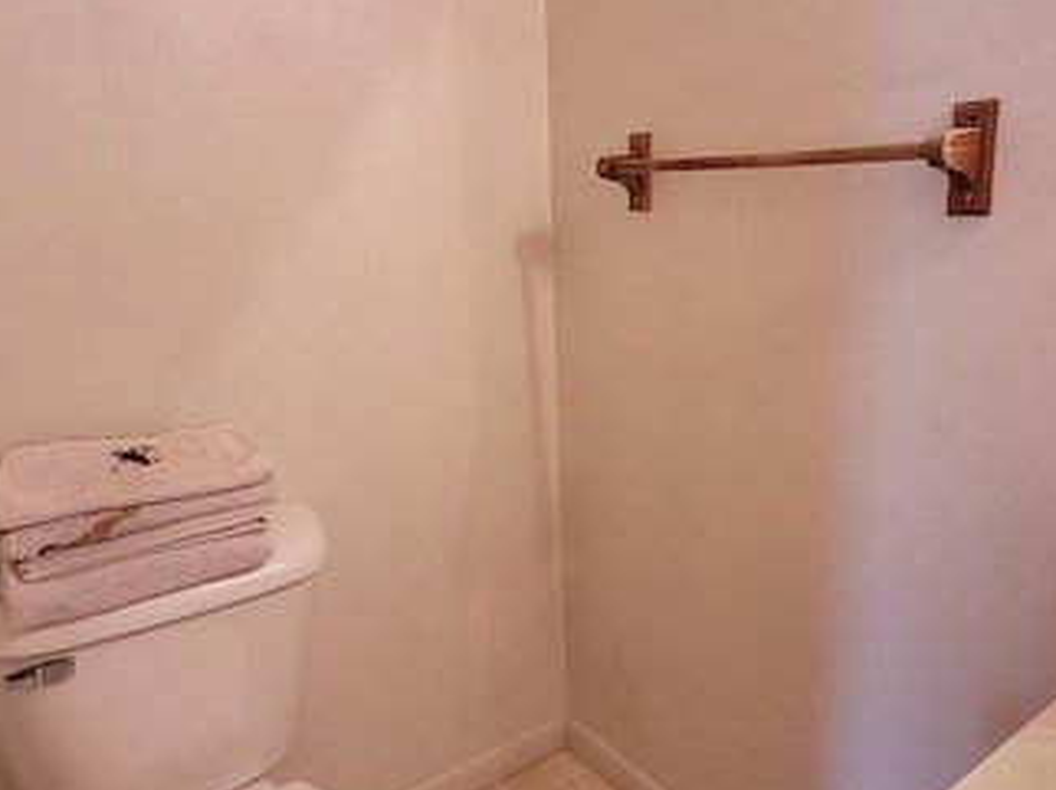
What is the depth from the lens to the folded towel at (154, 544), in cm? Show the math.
Edges: (12, 573), (270, 514)
Physical span parallel to the image plane: about 33.4 cm
Span in pixels = sqrt((270 - 12)^2 + (573 - 514)^2) = 265 px
Focal length: about 850 px
Depth = focal length * physical span / span in pixels = 850 * 33.4 / 265 = 107.1 cm
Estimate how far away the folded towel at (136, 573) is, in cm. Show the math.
Edges: (1, 606), (271, 556)
Physical span parallel to the image plane: about 34.5 cm
Span in pixels = sqrt((271 - 1)^2 + (606 - 556)^2) = 275 px
Depth = focal length * physical span / span in pixels = 850 * 34.5 / 275 = 106.6 cm
